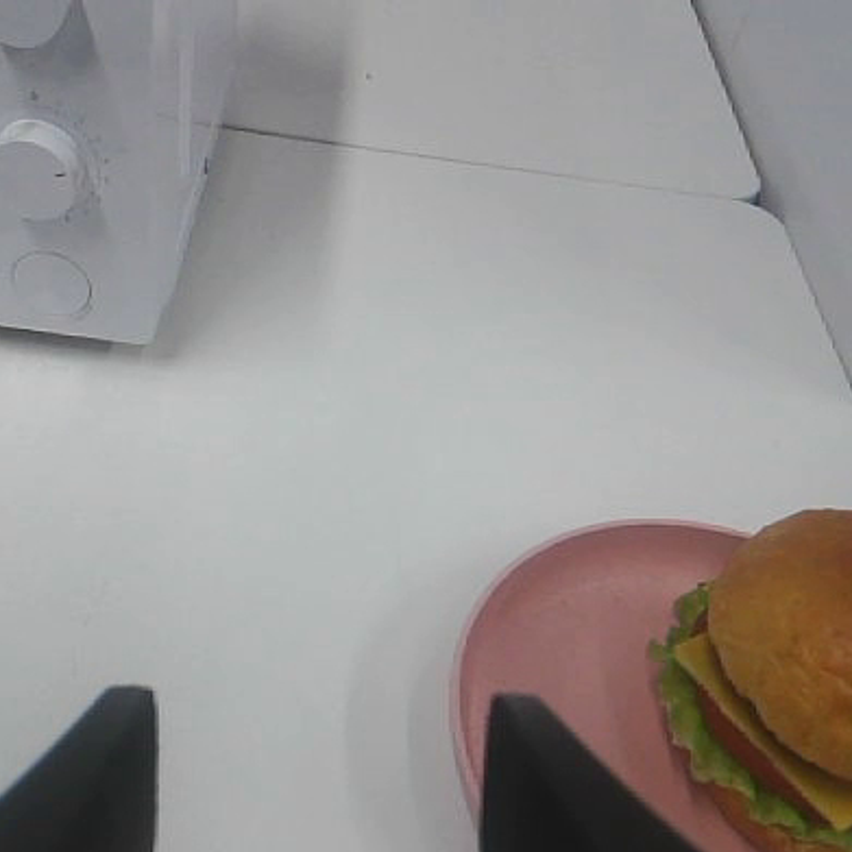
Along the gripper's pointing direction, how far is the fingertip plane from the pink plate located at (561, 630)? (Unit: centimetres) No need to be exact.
28 centimetres
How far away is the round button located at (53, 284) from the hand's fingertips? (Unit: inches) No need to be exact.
16 inches
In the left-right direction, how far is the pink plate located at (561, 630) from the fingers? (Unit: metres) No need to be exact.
Right: 0.10 metres
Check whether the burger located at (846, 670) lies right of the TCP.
Yes
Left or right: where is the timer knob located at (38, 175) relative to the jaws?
Left
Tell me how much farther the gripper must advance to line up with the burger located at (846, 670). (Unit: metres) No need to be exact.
0.19 metres
